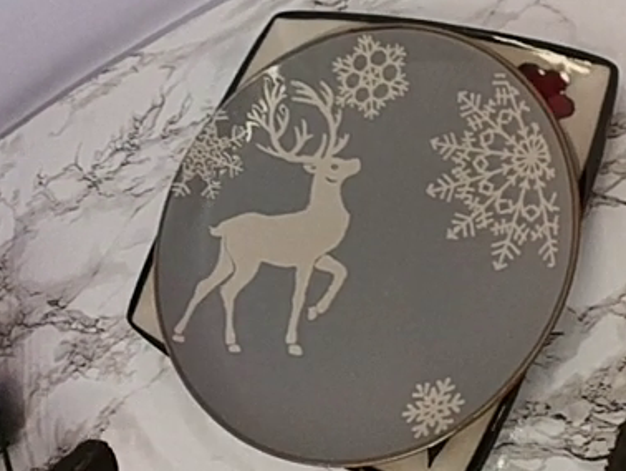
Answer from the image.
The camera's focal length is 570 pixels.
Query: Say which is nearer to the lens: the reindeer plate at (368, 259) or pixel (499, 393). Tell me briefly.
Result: Pixel (499, 393).
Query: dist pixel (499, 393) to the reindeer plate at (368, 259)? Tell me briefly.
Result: Best guess: 8.7 cm.
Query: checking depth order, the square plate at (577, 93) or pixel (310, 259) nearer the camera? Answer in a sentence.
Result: The square plate at (577, 93) is in front.
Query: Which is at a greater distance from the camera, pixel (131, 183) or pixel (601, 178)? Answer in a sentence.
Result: Pixel (131, 183) is the farther one.
